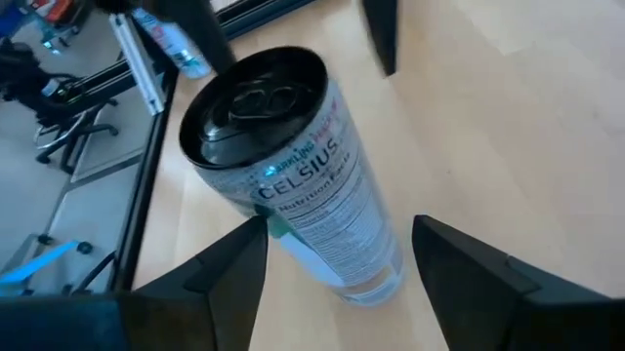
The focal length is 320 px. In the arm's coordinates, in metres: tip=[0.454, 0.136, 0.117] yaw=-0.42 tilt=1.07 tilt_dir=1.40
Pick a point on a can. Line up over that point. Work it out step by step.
Can: at (294, 185)
Where the gripper would land: (406, 312)
Error right in the picture ≈ -0.007 m
Error up in the picture ≈ 0.005 m
Picture right, in the arm's axes = (cos(yaw), sin(yaw)) = (cos(-0.42), sin(-0.42)) = (0.913, -0.408)
Picture up, in the arm's axes = (-sin(yaw), cos(yaw)) = (0.408, 0.913)
Move = error right × picture right + error up × picture up = -0.007 × (0.913, -0.408) + 0.005 × (0.408, 0.913) = (-0.004, 0.007) m
Target = tip + move = (0.454, 0.136) + (-0.004, 0.007) = (0.450, 0.143) m
Distance to move = √((-0.004)² + 0.007²) = 0.008 m
Already lined up (within 0.02 m)? 0.008 < 0.02, so yes
